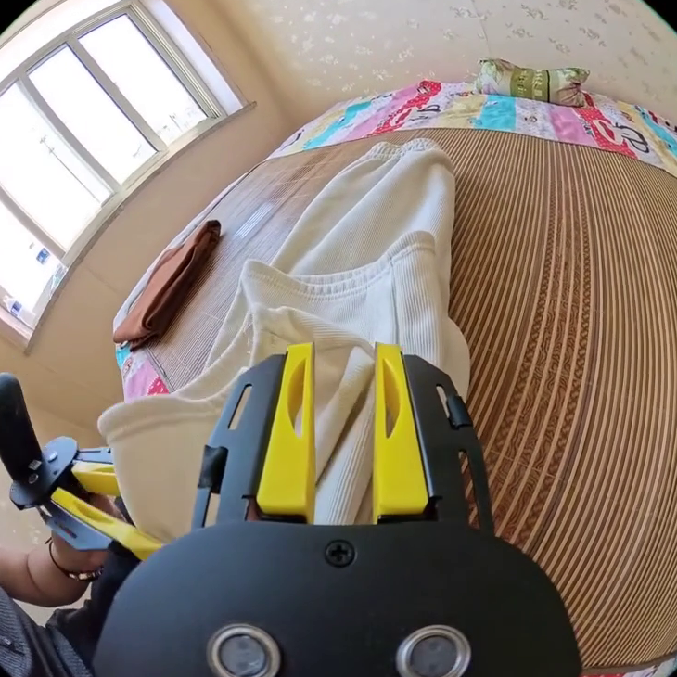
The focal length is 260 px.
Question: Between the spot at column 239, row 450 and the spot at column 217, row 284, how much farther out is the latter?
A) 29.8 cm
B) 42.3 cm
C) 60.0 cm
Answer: B

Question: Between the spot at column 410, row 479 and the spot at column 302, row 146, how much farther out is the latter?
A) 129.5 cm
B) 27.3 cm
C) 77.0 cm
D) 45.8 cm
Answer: C

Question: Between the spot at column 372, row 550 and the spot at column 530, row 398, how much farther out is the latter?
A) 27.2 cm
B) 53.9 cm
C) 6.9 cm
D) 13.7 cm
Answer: D

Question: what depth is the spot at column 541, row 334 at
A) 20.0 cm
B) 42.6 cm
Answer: A

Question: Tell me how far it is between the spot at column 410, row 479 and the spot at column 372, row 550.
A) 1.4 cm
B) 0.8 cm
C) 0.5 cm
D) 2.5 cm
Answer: D

